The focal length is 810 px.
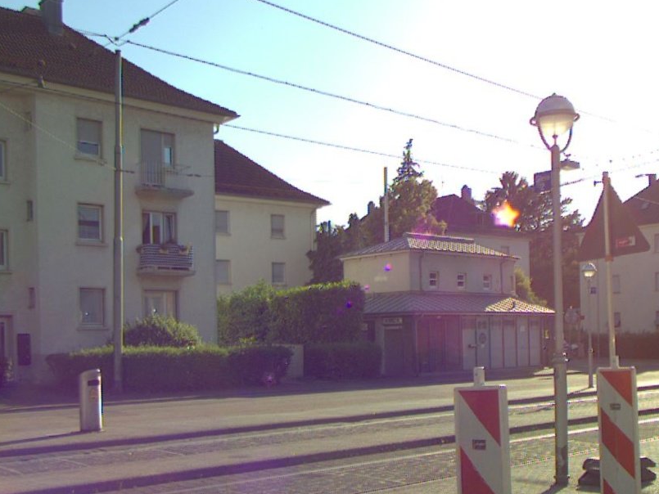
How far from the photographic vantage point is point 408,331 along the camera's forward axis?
35.7m

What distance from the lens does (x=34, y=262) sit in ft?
89.2

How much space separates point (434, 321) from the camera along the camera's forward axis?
3505cm

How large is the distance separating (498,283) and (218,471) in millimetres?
32385

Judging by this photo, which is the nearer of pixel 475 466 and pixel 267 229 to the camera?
pixel 475 466

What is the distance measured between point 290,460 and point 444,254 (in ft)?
92.8

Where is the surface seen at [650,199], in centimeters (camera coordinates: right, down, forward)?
(2583, -361, 6733)

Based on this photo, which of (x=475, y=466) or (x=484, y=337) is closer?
(x=475, y=466)

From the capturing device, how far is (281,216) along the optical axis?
170 ft

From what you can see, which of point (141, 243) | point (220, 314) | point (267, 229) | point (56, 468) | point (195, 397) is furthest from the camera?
point (267, 229)

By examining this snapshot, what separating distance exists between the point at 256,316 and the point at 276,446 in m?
24.3

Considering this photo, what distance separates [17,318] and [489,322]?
20184 mm

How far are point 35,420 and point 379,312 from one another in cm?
2025

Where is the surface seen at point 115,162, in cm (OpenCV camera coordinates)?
(-644, -242, 2450)

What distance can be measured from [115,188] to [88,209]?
485cm

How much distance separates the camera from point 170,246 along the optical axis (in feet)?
97.4

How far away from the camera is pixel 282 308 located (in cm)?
3410

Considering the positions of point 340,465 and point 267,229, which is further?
point 267,229

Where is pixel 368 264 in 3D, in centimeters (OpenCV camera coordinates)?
(182, 83, 3817)

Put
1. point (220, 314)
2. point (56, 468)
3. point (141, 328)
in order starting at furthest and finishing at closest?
point (220, 314)
point (141, 328)
point (56, 468)

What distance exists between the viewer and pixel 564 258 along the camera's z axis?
8176 millimetres

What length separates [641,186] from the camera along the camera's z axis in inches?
2711

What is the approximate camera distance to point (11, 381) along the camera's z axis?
86.3ft
